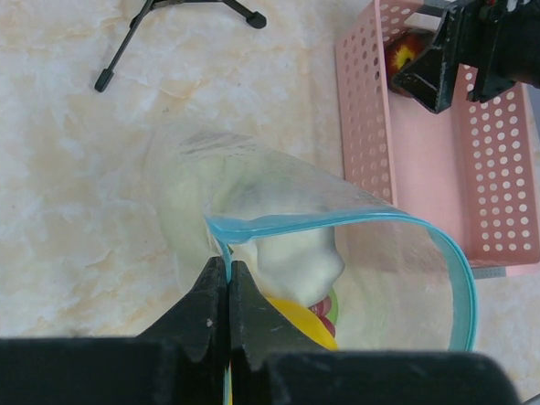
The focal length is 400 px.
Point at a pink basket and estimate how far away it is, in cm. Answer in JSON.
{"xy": [444, 164], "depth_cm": 51.1}
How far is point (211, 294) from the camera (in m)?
0.106
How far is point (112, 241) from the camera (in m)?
0.362
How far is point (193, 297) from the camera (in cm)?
10.4
